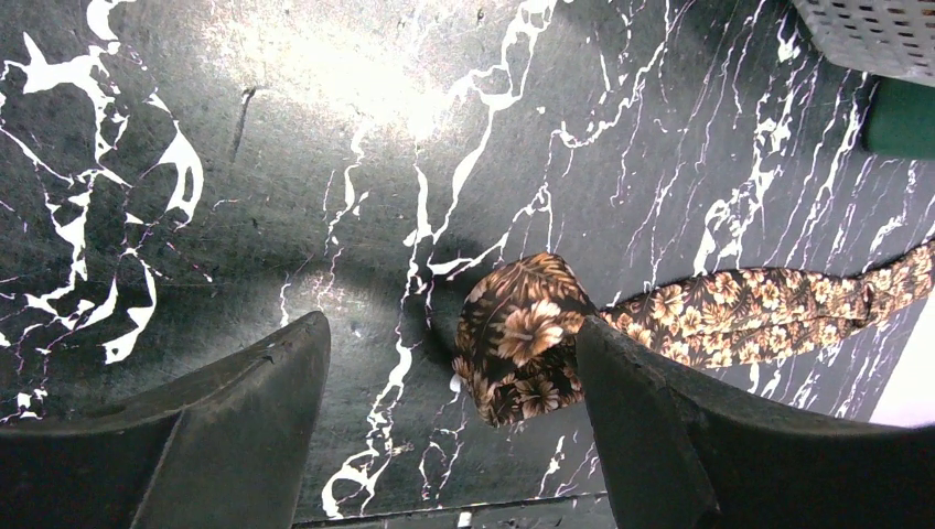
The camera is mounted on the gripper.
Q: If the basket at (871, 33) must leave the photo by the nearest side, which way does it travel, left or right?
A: Right.
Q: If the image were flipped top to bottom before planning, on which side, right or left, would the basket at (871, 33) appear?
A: Right.
